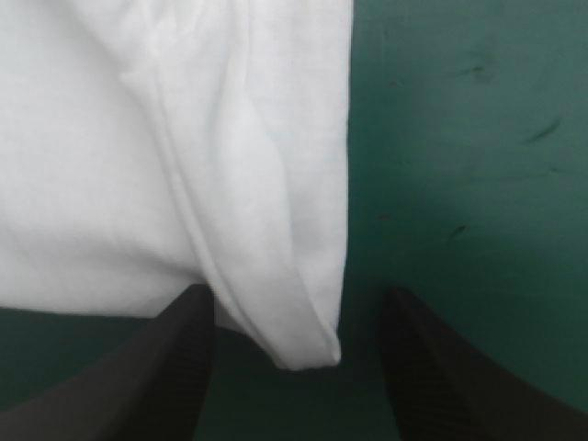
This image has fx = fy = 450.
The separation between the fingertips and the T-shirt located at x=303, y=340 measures 0.7 cm.
